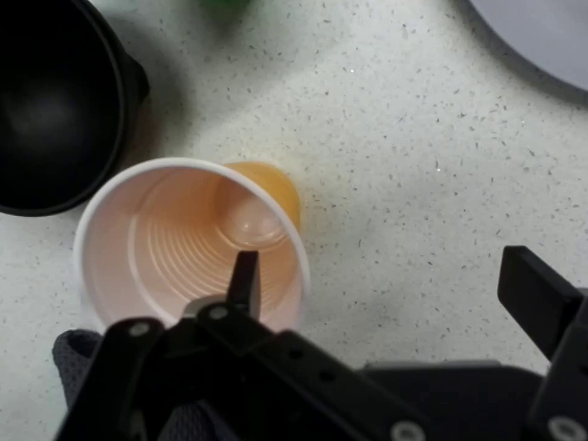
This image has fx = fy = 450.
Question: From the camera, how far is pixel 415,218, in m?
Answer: The camera is 0.273 m from pixel 415,218.

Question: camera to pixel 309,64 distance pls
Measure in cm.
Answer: It's 25.7 cm away.

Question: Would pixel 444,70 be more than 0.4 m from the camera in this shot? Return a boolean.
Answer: false

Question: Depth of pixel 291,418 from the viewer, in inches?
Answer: It's about 3.4 in away.

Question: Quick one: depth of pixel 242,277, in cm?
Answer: It's about 13.8 cm away.

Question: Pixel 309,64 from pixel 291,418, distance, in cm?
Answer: roughly 21.4 cm

